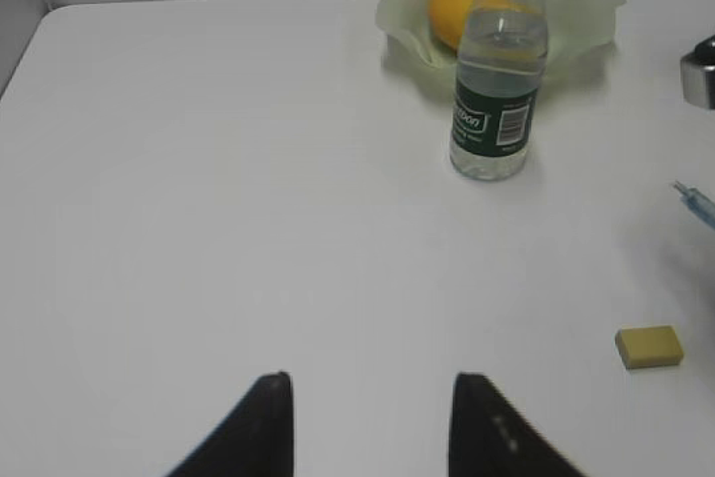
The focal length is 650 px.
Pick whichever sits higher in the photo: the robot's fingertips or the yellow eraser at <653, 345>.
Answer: the yellow eraser at <653, 345>
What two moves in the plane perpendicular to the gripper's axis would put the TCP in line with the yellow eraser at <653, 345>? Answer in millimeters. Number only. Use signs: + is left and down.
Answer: [-170, 117]
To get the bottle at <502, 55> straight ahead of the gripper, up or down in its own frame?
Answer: up
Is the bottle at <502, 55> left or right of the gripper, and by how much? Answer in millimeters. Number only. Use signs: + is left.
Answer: -90
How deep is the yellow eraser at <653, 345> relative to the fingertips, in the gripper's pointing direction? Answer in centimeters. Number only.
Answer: 24.1
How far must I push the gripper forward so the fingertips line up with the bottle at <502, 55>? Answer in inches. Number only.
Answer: 13.4
